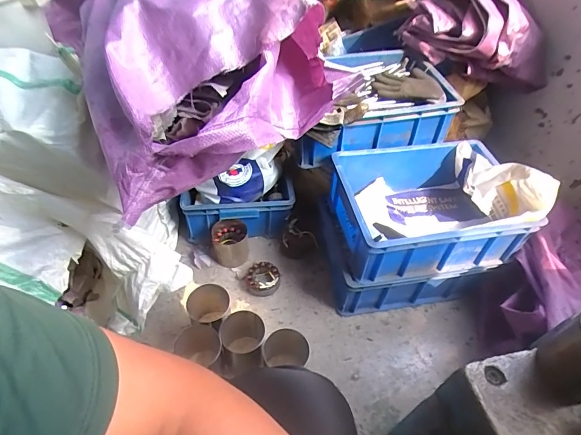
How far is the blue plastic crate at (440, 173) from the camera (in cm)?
92.4
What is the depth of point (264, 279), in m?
0.984
